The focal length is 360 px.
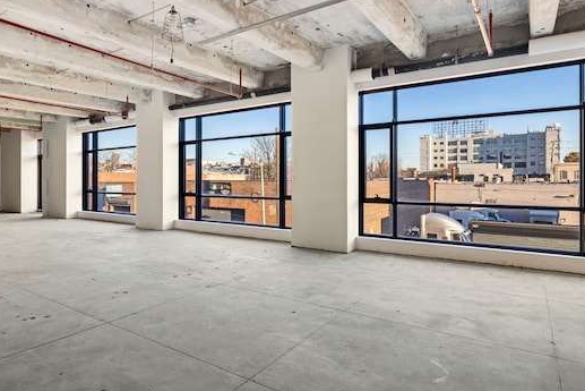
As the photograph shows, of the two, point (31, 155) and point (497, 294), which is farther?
point (31, 155)

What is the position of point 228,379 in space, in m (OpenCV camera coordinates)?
(-0.38, 1.08, 2.17)

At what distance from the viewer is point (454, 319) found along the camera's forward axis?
125 inches

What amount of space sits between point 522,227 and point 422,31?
10.5 ft

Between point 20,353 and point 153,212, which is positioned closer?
point 20,353

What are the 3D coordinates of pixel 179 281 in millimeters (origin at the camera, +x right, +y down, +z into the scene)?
(-1301, 981, 4153)

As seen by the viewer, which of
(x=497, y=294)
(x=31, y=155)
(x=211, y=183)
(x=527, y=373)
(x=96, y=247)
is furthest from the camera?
(x=31, y=155)

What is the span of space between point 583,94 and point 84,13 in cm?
619

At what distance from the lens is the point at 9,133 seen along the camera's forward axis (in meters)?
12.1

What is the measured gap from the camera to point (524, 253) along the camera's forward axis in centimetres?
497

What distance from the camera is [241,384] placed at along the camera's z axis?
212cm

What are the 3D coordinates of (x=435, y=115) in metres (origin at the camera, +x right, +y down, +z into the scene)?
(2.19, -1.24, 5.68)

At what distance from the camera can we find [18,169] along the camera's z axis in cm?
1187

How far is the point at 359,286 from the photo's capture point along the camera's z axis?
4070 mm

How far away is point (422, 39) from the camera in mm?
5267

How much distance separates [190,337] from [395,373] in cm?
144

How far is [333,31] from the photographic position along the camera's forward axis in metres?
5.19

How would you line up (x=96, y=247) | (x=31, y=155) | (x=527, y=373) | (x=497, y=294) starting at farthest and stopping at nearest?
(x=31, y=155), (x=96, y=247), (x=497, y=294), (x=527, y=373)

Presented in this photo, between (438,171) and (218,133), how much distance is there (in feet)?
15.1

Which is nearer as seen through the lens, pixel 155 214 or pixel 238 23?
pixel 238 23

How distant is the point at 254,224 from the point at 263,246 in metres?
1.01

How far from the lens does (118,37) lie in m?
4.48

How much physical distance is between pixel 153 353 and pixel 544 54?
5.47 m
